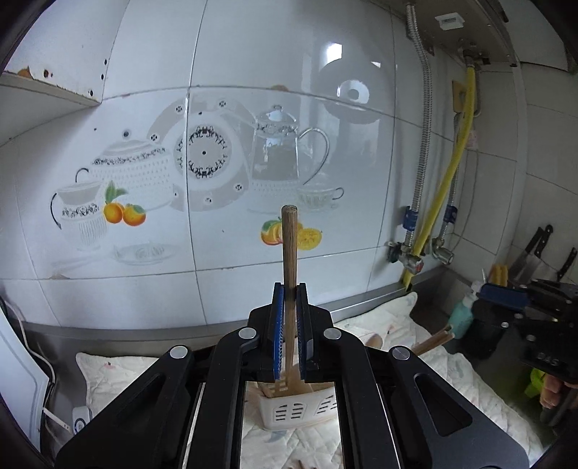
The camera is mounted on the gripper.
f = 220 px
### From where the camera is, is the point at (372, 70) the more distant one compared to the point at (435, 327)?
no

### Which of the point at (266, 131) and the point at (312, 316) is at the front, depth-wise?
the point at (312, 316)

### What's the depth of the point at (113, 273) in this frame (inches)?
9.8 inches

